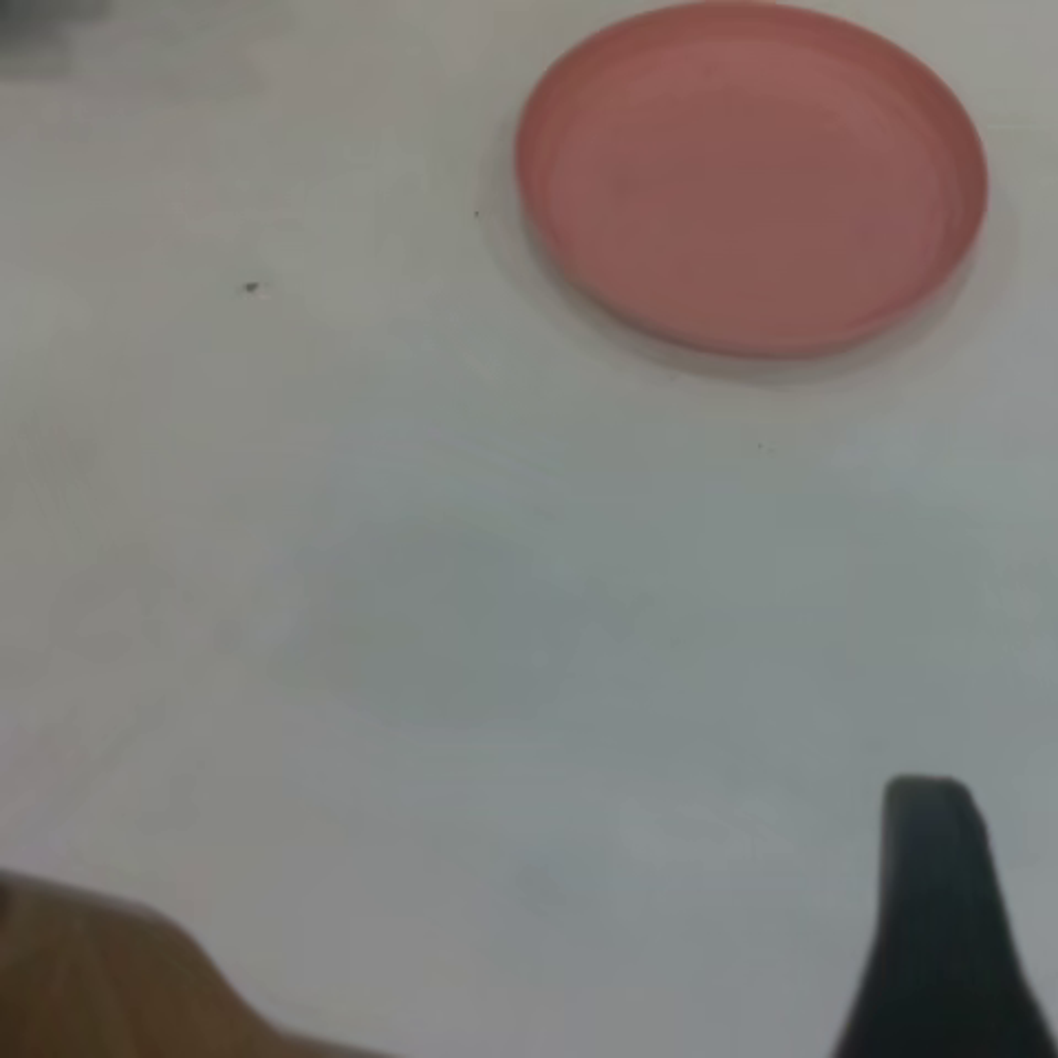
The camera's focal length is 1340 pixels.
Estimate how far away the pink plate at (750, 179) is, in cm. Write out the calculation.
Physical size ≈ 19.8 cm
Opposite edges: (519, 179), (986, 179)
Size in the image = 986 - 519 = 467 px
Depth = focal length · physical size / size in the image = 1340 · 19.8 / 467 = 56.8 cm
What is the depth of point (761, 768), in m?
0.449
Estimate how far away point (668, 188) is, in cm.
57.7
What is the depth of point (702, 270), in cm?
55.5
